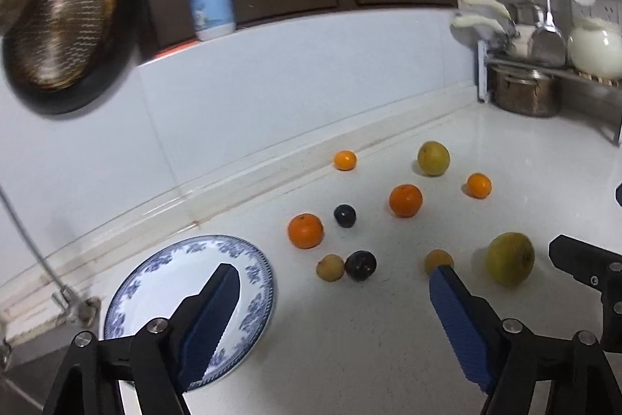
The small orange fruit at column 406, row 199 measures 0.04 m across.
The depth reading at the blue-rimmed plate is 0.30 m.
